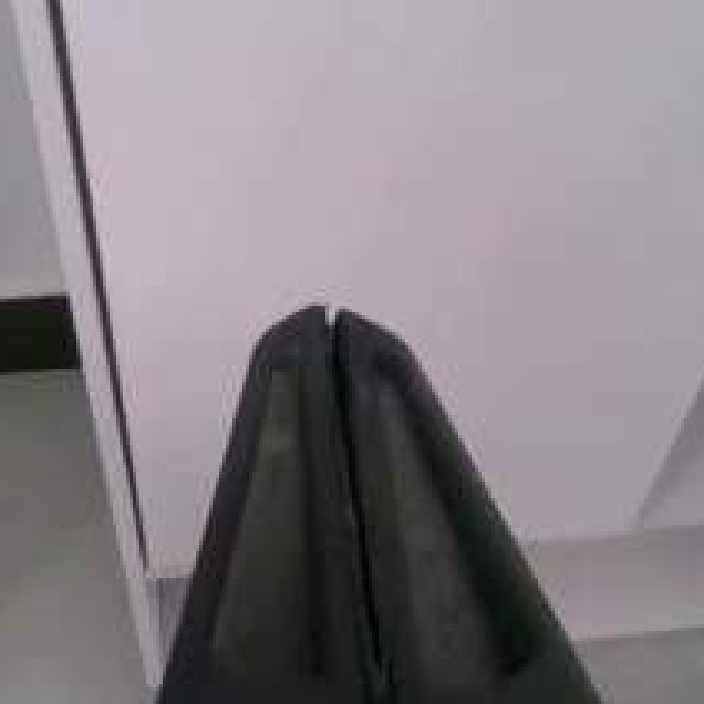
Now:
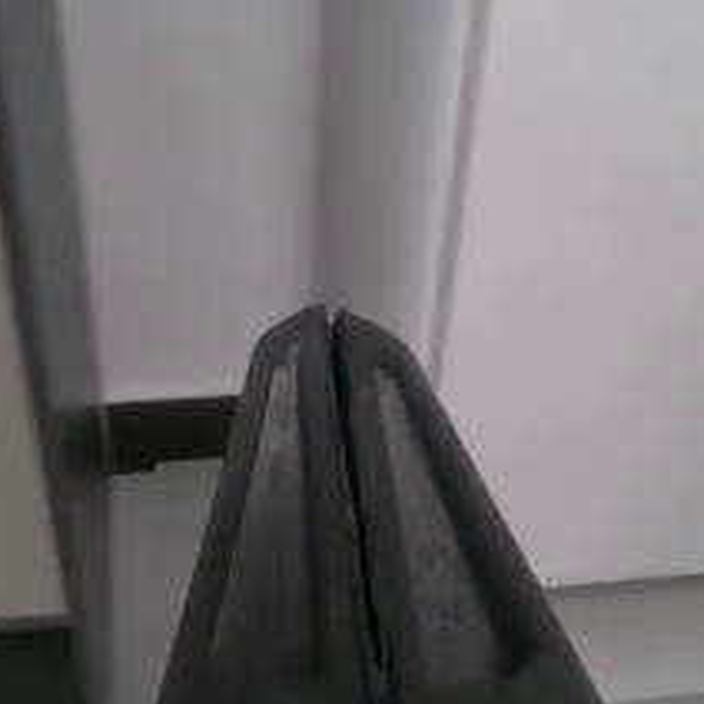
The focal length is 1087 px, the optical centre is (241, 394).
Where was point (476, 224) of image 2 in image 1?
[118, 191]
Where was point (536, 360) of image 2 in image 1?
[242, 341]
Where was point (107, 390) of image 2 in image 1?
out of view
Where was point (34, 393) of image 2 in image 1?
out of view
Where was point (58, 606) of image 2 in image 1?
out of view
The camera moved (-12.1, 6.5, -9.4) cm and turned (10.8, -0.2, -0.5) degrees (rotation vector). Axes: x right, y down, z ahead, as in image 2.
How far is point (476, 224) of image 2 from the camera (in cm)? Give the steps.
In image 1: (118, 191)
Lens distortion: small
Corrected for the turn = (118, 191) rotated by (-10.8, 0.2, 0.5) degrees = (125, 397)
Shift in x = 125 - 476 = -351 px
Pixels from centre = 125 - 241 = -116 px
Depth = (focal length * move right - pixels from centre * move ahead) / shift = (1087 * (-12.1) - (-116) * (-9.4)) / (-351) = (-13152.7 - 1090.4) / (-351) = -14243.1 / (-351) = 40.6 cm
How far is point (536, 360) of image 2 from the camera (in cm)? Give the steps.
In image 1: (242, 341)
Lens distortion: small
Corrected for the turn = (242, 341) rotated by (-10.8, 0.2, 0.5) degrees = (245, 547)
Shift in x = 245 - 536 = -291 px
Pixels from centre = 245 - 241 = 4 px
Depth = (focal length * move right - pixels from centre * move ahead) / shift = (1087 * (-12.1) - 4 * (-9.4)) / (-291) = (-13152.7 - (-37.6)) / (-291) = -13115.1 / (-291) = 45.1 cm
